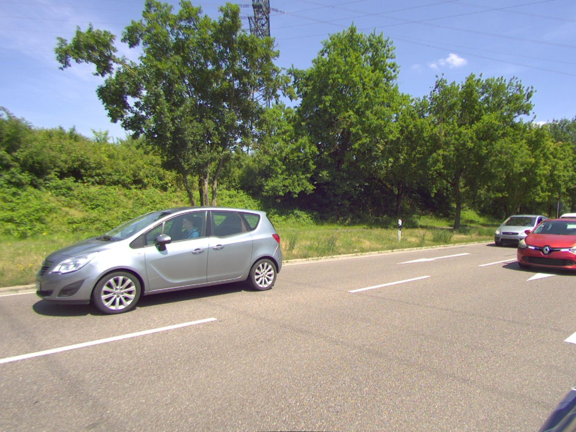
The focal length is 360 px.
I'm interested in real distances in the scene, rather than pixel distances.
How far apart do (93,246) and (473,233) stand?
74.2ft

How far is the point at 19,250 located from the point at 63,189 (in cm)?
1085

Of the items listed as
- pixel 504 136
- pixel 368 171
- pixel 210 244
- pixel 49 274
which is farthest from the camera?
pixel 368 171

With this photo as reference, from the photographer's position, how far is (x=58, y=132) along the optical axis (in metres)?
21.0

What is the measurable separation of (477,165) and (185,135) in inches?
960

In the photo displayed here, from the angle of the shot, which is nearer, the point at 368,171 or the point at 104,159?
the point at 104,159

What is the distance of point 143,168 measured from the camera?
21.9 metres

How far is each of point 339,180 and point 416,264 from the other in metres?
16.2

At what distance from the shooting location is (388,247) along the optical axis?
48.5ft

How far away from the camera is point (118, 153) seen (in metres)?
23.1

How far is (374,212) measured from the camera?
33750 millimetres

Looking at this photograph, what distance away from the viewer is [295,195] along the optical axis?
2355cm

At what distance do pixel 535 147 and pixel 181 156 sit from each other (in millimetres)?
30180

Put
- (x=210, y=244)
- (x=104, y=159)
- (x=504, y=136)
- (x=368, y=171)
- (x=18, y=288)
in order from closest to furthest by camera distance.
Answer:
(x=210, y=244), (x=18, y=288), (x=104, y=159), (x=504, y=136), (x=368, y=171)

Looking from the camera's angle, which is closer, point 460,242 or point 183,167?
point 183,167

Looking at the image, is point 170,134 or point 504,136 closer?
point 170,134

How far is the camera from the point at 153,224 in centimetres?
576

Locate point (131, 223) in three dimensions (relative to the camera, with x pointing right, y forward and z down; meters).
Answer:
(-2.94, 6.81, 0.13)

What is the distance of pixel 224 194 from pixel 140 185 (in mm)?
5181

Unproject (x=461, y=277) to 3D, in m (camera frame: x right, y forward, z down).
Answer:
(4.15, 8.46, 1.41)

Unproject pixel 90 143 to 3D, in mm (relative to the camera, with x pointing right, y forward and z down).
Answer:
(-12629, 23121, -4501)

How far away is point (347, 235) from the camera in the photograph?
15.6 metres

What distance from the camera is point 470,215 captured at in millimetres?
47249
